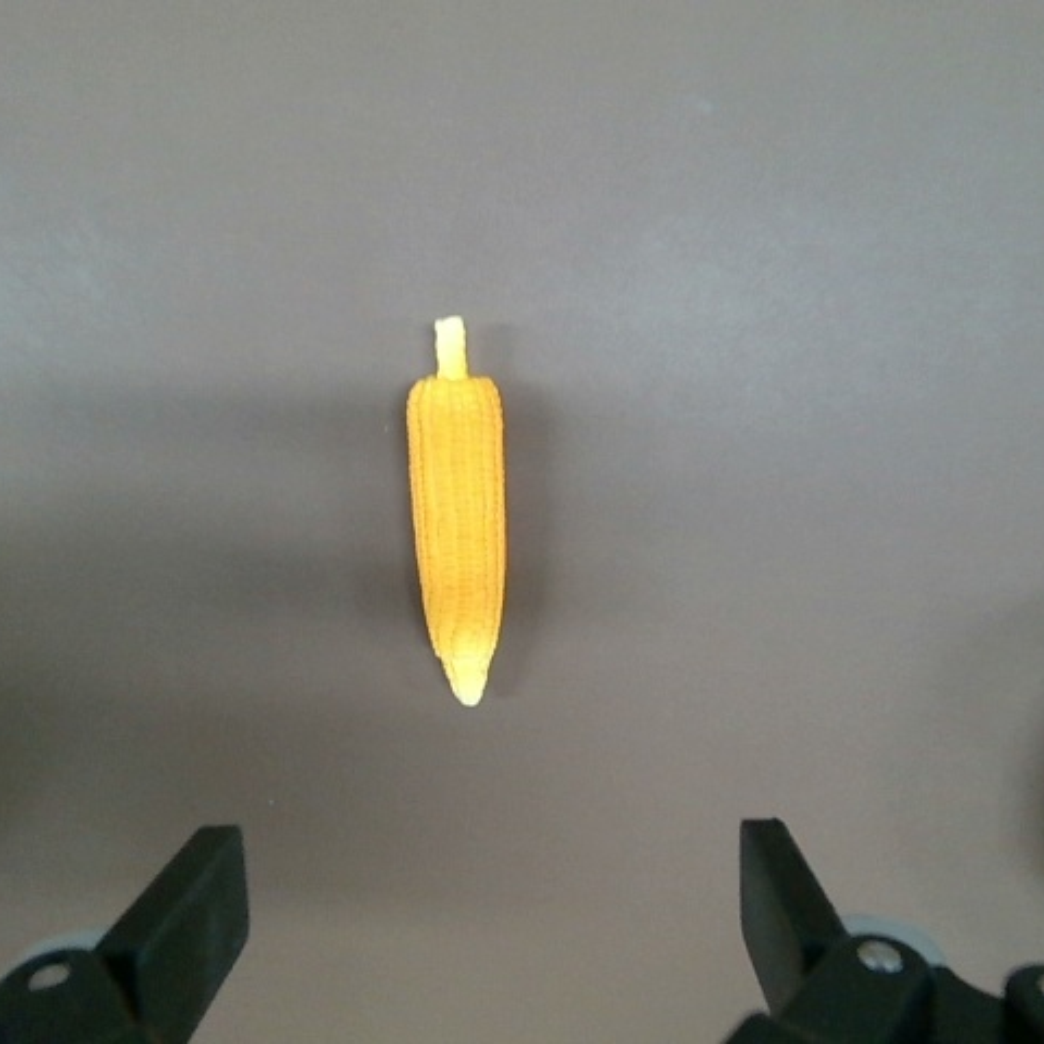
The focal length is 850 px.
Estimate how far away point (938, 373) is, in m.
0.446
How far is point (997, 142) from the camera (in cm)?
42.2
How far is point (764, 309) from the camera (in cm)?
44.3
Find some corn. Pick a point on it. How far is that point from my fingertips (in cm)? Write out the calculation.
Where the fingertips would meet: at (495, 831), depth ≈ 16.4 cm
Corn: at (455, 512), depth ≈ 43.2 cm
Forward = object depth - fingertip depth = 43.2 - 16.4 = 26.8 cm
Right of the fingertips ≈ -3.8 cm
Down from the fingertips ≈ -6.7 cm
Total distance = sqrt(forward^2 + right^2 + down^2) = sqrt(26.8^2 + (-3.8)^2 + (-6.7)^2) = 27.9 cm
